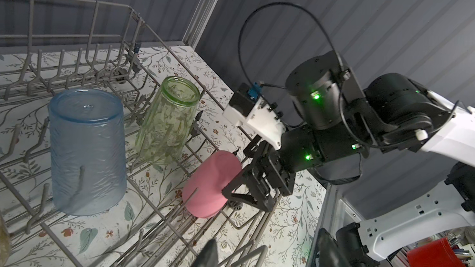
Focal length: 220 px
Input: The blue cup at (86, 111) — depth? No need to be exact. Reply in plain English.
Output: The blue cup at (86, 111) lies at roughly 24 cm from the camera.
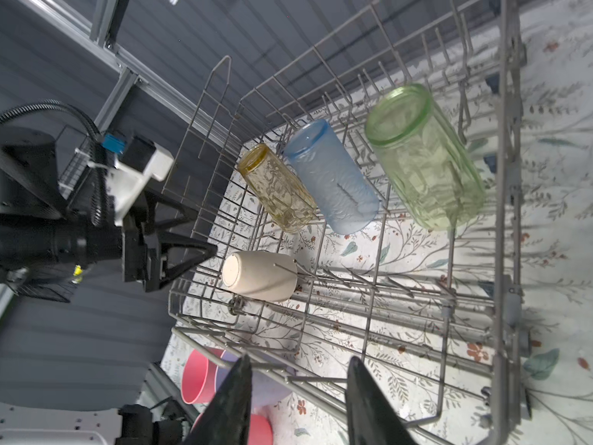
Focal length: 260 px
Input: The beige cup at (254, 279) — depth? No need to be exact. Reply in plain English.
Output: The beige cup at (254, 279) lies at roughly 37 cm from the camera.
